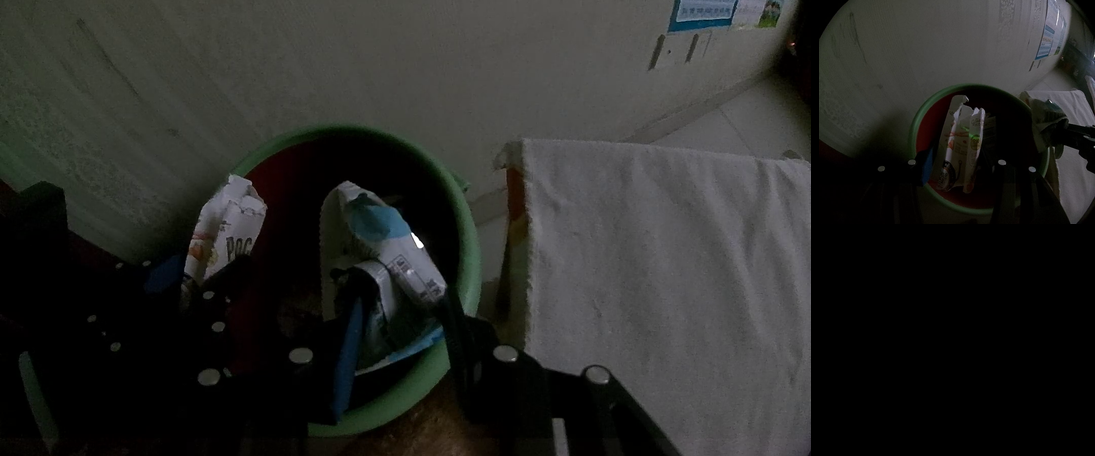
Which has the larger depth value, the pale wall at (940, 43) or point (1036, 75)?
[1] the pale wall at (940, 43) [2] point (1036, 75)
[2] point (1036, 75)
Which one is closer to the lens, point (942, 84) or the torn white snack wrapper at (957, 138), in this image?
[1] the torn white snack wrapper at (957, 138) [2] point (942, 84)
[1] the torn white snack wrapper at (957, 138)
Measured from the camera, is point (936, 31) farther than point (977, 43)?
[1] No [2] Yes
[1] No
